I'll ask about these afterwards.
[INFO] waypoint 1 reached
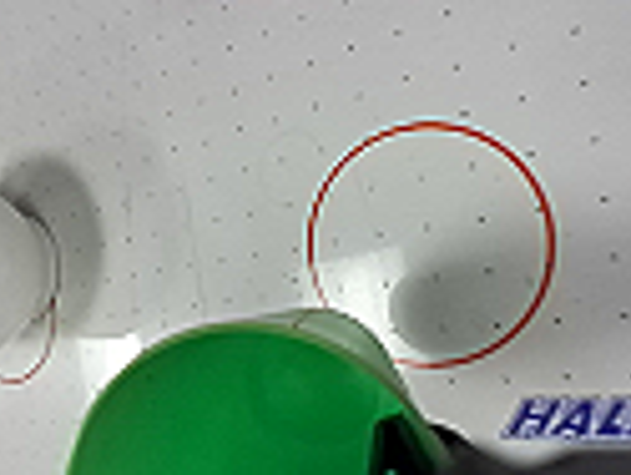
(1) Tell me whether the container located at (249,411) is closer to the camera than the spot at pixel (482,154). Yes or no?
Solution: Yes
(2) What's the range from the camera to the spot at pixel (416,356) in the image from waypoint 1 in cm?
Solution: 22.8 centimeters
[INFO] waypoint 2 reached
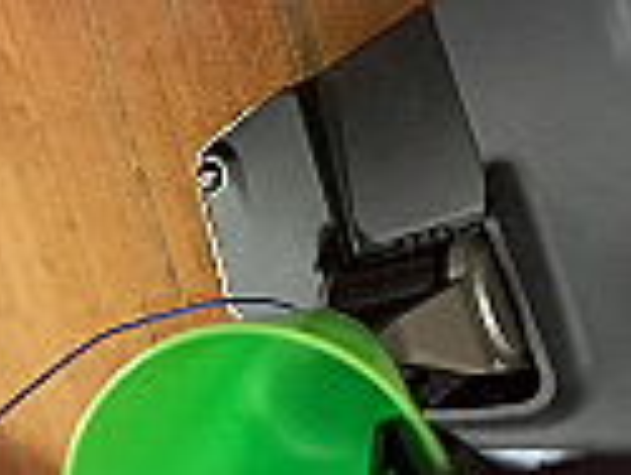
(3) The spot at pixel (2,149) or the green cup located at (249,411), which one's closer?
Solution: The green cup located at (249,411)
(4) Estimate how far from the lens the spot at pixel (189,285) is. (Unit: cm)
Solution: 121.0 centimeters
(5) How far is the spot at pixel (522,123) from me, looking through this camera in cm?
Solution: 39.7 centimeters
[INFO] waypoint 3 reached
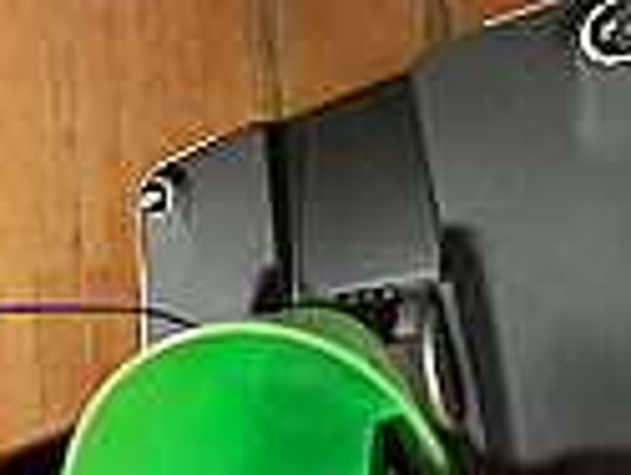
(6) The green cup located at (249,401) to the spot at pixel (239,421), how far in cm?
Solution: 0.8 centimeters
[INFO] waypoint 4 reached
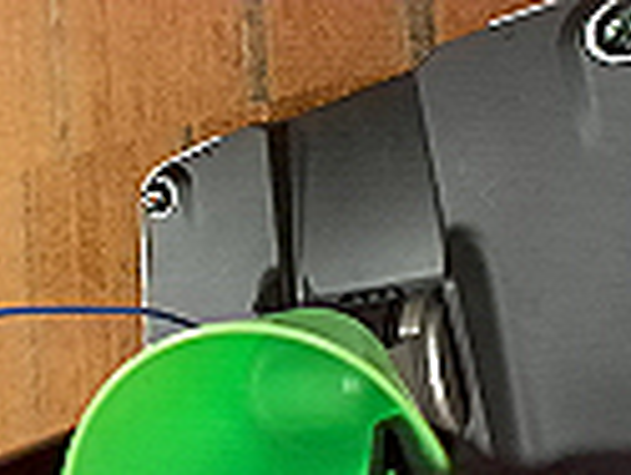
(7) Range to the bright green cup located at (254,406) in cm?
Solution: 17.6 centimeters
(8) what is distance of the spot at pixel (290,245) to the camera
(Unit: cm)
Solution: 52.8 centimeters
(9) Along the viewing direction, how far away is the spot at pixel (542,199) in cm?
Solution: 37.7 centimeters
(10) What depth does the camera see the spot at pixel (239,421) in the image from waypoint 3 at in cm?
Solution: 16.9 centimeters
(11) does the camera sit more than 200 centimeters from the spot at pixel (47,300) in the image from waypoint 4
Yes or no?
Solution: No
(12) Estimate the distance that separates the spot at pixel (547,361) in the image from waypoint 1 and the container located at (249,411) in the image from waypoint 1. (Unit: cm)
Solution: 13.3 centimeters
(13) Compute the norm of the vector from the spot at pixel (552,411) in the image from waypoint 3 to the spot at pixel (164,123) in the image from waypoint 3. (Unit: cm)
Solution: 90.8 centimeters
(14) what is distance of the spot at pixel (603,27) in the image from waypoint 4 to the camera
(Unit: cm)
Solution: 35.5 centimeters
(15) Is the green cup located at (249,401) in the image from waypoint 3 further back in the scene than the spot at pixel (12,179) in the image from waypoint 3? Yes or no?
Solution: No
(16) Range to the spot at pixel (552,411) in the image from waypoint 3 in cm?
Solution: 35.2 centimeters
